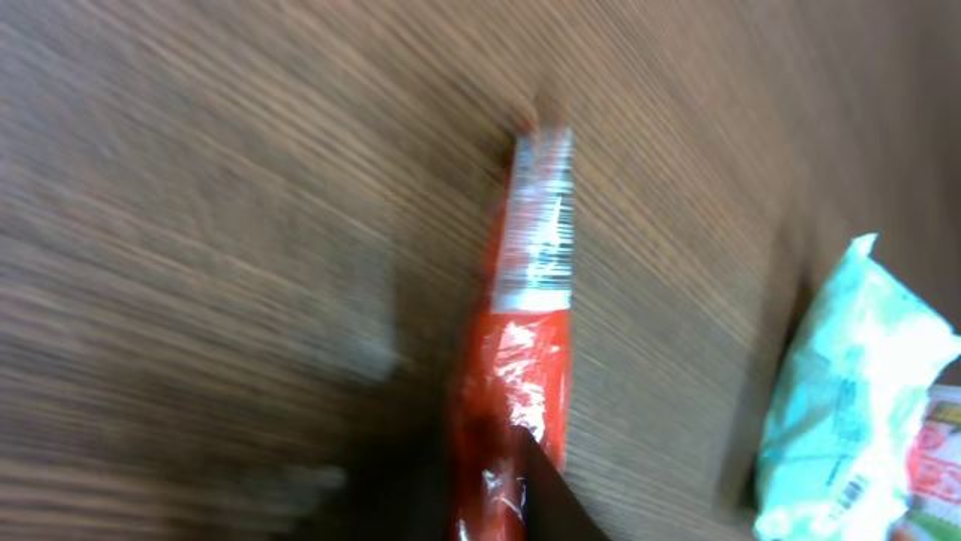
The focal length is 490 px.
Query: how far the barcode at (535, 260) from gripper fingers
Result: 39 mm
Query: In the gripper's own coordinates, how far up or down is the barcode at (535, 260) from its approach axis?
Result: 36 mm up
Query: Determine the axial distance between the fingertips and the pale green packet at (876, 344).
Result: 88 mm
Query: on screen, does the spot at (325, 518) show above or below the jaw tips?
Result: below
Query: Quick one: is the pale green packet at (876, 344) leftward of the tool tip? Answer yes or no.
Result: no
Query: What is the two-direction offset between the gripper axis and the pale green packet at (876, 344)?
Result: 155 mm to the right, 34 mm down
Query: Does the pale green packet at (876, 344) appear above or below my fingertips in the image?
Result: above
